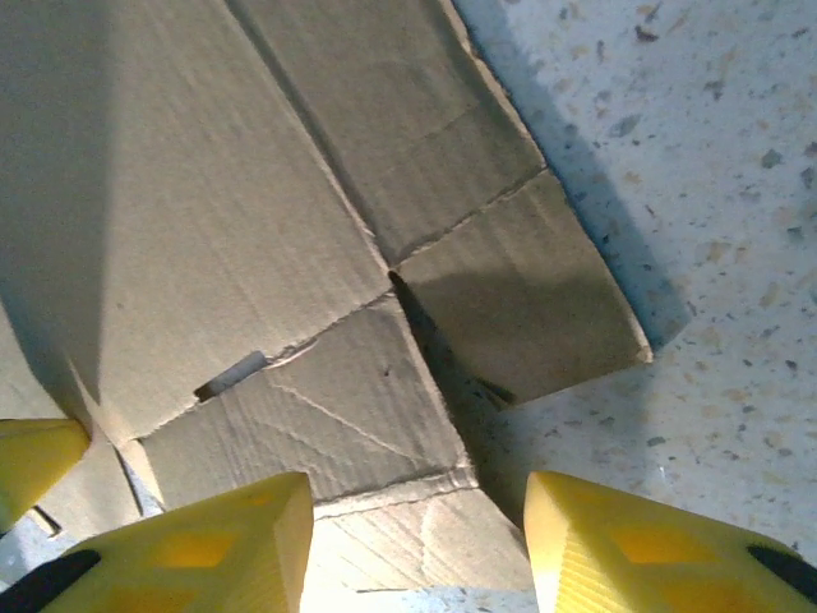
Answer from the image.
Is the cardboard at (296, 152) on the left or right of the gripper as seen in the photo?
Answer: left
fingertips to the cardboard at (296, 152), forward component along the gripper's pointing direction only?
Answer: 46 mm
